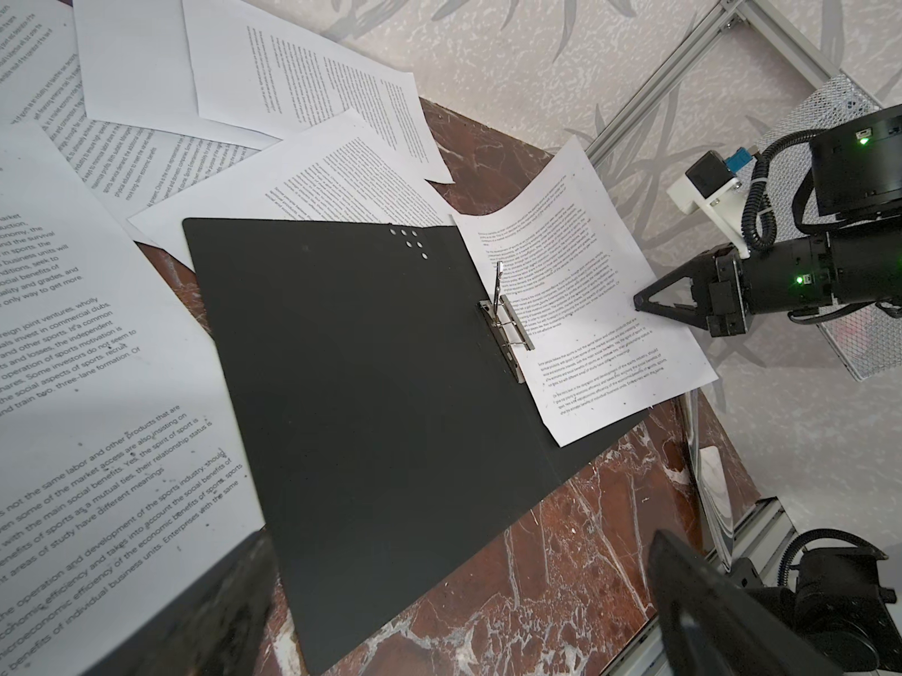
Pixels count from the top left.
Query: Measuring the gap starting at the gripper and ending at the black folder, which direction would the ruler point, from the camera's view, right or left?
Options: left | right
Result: left
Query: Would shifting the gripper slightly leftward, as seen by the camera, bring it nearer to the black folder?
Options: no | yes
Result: yes
